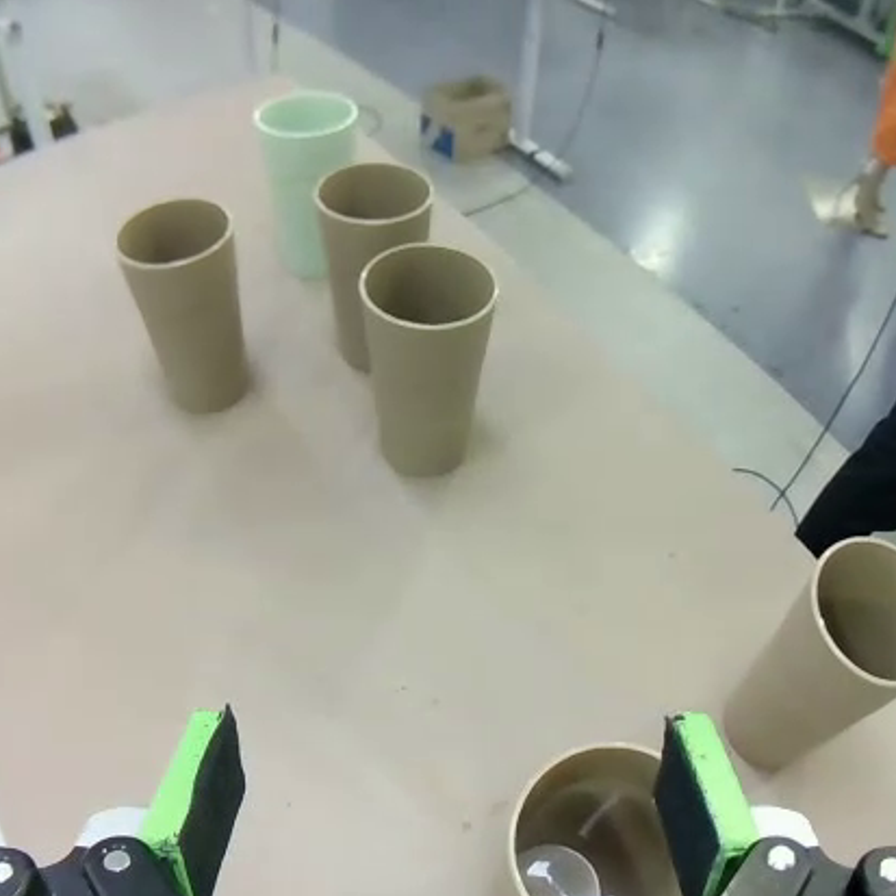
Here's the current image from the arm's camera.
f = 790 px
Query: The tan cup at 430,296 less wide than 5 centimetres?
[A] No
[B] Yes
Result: A
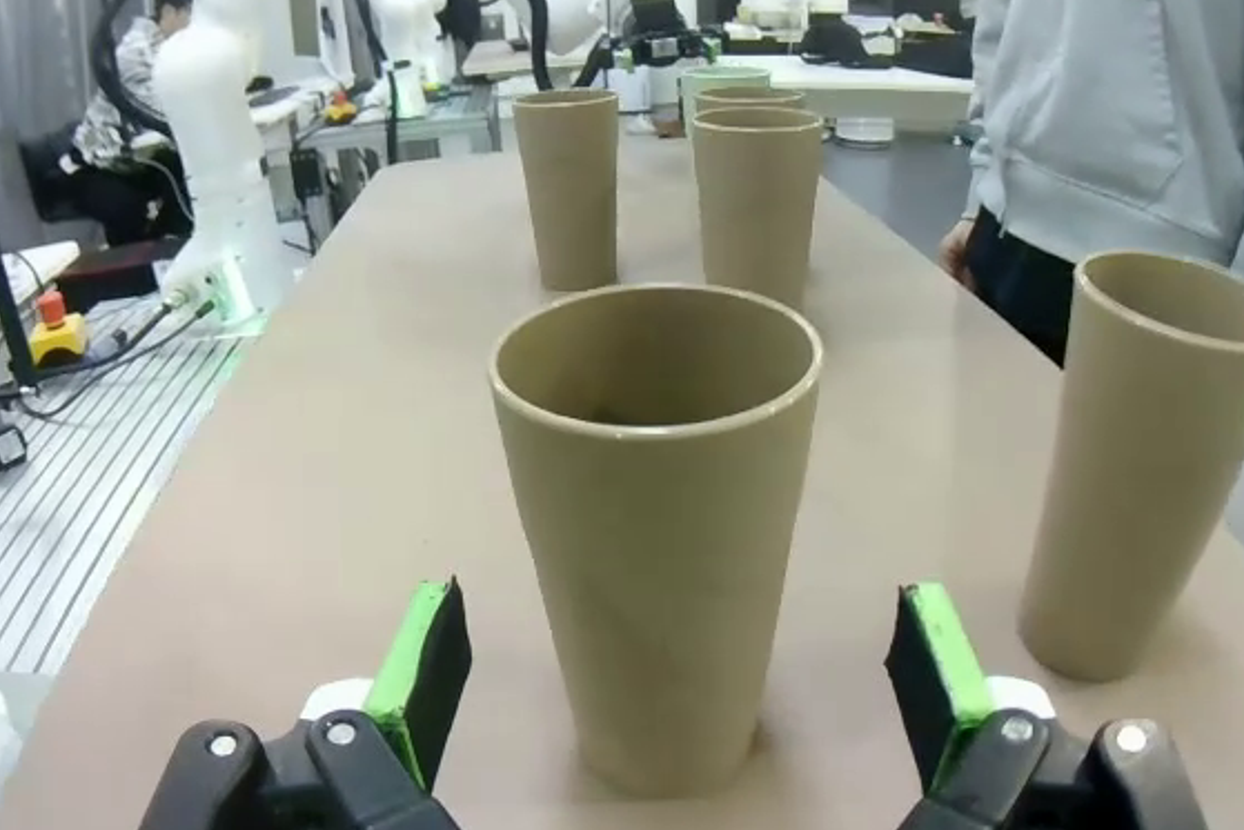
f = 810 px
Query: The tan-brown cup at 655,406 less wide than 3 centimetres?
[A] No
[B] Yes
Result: A
